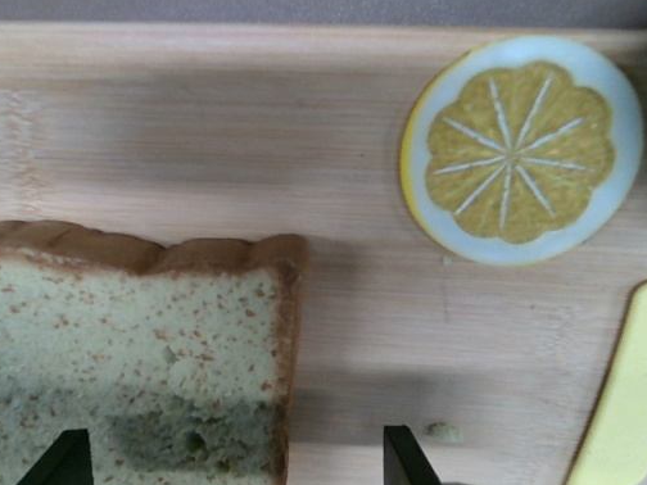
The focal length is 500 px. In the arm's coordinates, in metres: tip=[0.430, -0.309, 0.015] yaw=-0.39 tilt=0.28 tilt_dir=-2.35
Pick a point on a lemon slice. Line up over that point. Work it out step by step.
Lemon slice: at (517, 148)
Going straight down, the gripper lands at: (238, 434)
Offset right in the image ≈ 0.074 m
Offset up in the image ≈ 0.094 m
Image right, in the arm's axes = (cos(yaw), sin(yaw)) = (cos(-0.39), sin(-0.39)) = (0.925, -0.380)
Image up, in the arm's axes = (-sin(yaw), cos(yaw)) = (0.380, 0.925)
Move = offset right × image right + offset up × image up = 0.074 × (0.925, -0.380) + 0.094 × (0.380, 0.925) = (0.104, 0.059) m
New position = tip + move = (0.430, -0.309) + (0.104, 0.059) = (0.534, -0.250) m
Length of the move = √(0.104² + 0.059²) = 0.120 m
Already lined up (within 0.02 m)? 0.120 ≥ 0.02, so no
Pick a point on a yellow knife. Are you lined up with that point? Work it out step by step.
Yellow knife: at (628, 393)
Going straight down, the gripper lands at: (238, 434)
Offset right in the image ≈ 0.119 m
Offset up in the image ≈ 0.020 m
Image right, in the arm's axes = (cos(yaw), sin(yaw)) = (cos(-0.39), sin(-0.39)) = (0.925, -0.380)
Image up, in the arm's axes = (-sin(yaw), cos(yaw)) = (0.380, 0.925)
Move = offset right × image right + offset up × image up = 0.119 × (0.925, -0.380) + 0.020 × (0.380, 0.925) = (0.118, -0.027) m
New position = tip + move = (0.430, -0.309) + (0.118, -0.027) = (0.548, -0.336) m
Length of the move = √(0.118² + (-0.027)²) = 0.121 m
Lined up (within 0.02 m)? 0.121 ≥ 0.02, so no
